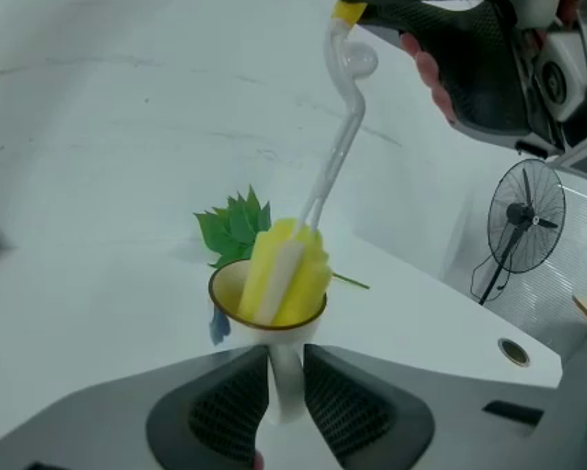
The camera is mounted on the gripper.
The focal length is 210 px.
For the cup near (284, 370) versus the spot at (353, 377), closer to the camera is the spot at (353, 377).
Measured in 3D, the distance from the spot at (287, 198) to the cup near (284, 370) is 16.3 inches.
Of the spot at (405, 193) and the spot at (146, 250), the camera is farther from the spot at (405, 193).
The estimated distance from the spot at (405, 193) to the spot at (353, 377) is 31.8 inches.
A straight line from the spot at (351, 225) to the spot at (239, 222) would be 15.9 inches long.
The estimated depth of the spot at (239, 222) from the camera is 13.1 inches.
